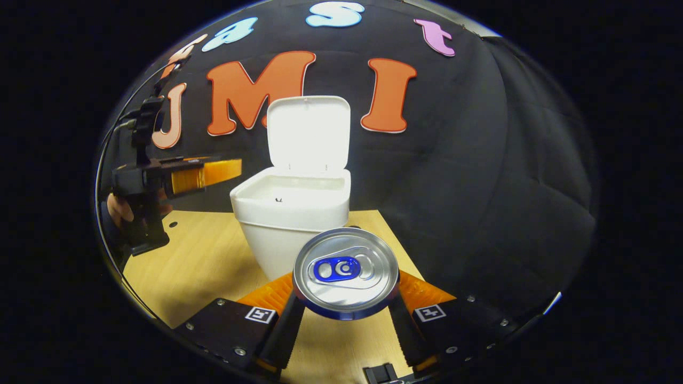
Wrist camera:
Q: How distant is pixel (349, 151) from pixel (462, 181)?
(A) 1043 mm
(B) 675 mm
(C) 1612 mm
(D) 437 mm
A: D
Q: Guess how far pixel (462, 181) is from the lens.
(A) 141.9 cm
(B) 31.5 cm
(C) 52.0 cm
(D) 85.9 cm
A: C
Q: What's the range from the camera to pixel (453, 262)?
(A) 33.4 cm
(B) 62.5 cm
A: B
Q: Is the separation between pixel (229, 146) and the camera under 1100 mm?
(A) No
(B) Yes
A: B
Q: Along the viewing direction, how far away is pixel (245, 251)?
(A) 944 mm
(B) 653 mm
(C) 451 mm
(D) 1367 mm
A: C
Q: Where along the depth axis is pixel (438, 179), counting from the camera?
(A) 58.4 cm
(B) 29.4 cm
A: A
